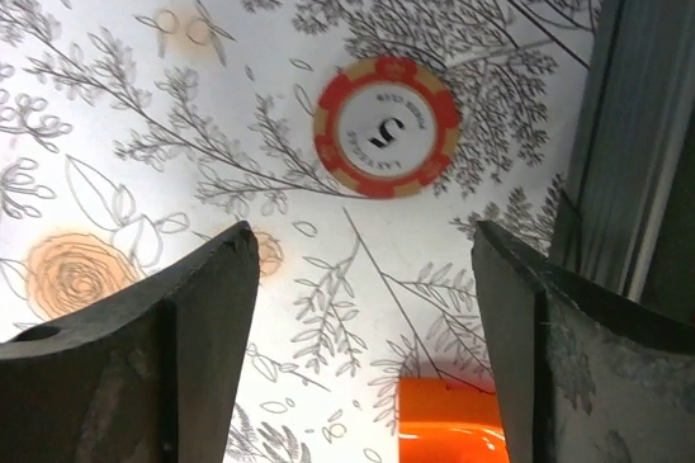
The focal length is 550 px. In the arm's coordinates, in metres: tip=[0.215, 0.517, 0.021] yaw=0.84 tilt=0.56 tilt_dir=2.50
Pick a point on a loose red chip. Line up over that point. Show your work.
Loose red chip: at (387, 128)
Where the gripper would land: (367, 213)
Gap right in the image: about 0.006 m
Gap up in the image: about 0.027 m
Image right, in the arm's axes = (cos(yaw), sin(yaw)) = (cos(0.84), sin(0.84)) = (0.667, 0.745)
Image up, in the arm's axes = (-sin(yaw), cos(yaw)) = (-0.745, 0.667)
Move = gap right * image right + gap up * image up = 0.006 * (0.667, 0.745) + 0.027 * (-0.745, 0.667) = (-0.016, 0.022) m
Goal = tip + move = (0.215, 0.517) + (-0.016, 0.022) = (0.199, 0.539) m
Distance to move = sqrt((-0.016)^2 + 0.022^2) = 0.027 m
Lined up to begin with (within 0.02 m)? 0.027 >= 0.02, so no
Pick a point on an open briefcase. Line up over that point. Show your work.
Open briefcase: at (636, 84)
Where the gripper would land: (367, 213)
Gap right in the image: about 0.056 m
Gap up in the image: about 0.045 m
Image right, in the arm's axes = (cos(yaw), sin(yaw)) = (cos(0.84), sin(0.84)) = (0.667, 0.745)
Image up, in the arm's axes = (-sin(yaw), cos(yaw)) = (-0.745, 0.667)
Move = gap right * image right + gap up * image up = 0.056 * (0.667, 0.745) + 0.045 * (-0.745, 0.667) = (0.004, 0.072) m
Goal = tip + move = (0.215, 0.517) + (0.004, 0.072) = (0.219, 0.589) m
Distance to move = sqrt(0.004^2 + 0.072^2) = 0.072 m
Lined up to begin with (within 0.02 m)? 0.072 >= 0.02, so no
